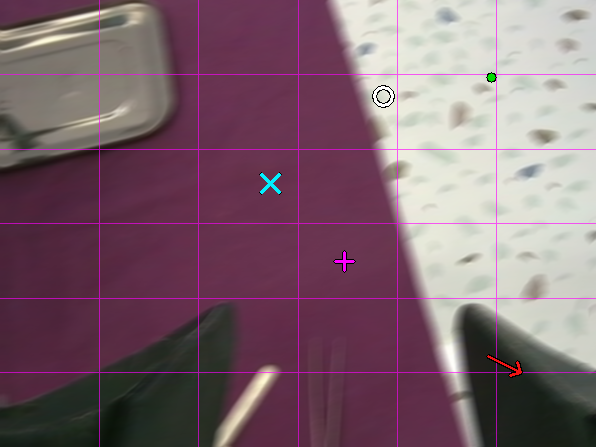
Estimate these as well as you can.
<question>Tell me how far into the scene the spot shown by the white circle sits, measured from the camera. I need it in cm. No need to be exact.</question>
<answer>46 cm</answer>
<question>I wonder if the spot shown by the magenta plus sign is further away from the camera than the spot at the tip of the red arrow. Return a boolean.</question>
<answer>True</answer>
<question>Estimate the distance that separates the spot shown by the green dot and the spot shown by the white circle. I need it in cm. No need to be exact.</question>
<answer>10 cm</answer>
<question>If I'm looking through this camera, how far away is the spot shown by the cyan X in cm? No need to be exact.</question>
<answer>43 cm</answer>
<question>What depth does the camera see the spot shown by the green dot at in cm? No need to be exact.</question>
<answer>46 cm</answer>
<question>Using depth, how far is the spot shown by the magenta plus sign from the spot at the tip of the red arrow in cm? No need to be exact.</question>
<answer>30 cm</answer>
